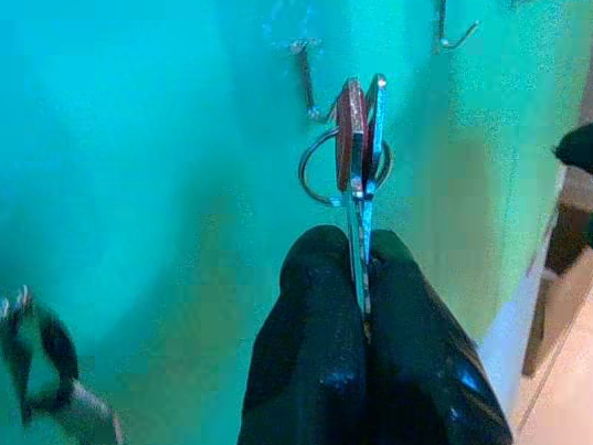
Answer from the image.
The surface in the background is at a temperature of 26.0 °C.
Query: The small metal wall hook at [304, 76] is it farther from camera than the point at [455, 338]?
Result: yep
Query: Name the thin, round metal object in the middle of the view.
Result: It is a metal key ring.
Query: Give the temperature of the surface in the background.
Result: The background surface is at 26.0 °C.
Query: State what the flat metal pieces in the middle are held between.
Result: Between two black gripper fingers
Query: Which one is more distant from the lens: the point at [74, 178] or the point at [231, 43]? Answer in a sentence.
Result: Of the point at [74, 178] and the point at [231, 43], the one with the larger depth is the point at [231, 43].
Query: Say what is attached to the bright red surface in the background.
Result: The surface is teal rather than red, and it has metal hooks on it.
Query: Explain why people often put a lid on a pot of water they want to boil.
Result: A lid traps heat and steam, so the water boils sooner.
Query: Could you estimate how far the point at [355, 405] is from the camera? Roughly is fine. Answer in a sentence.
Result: Measured from the camera, the point at [355, 405] is 6 cm away.
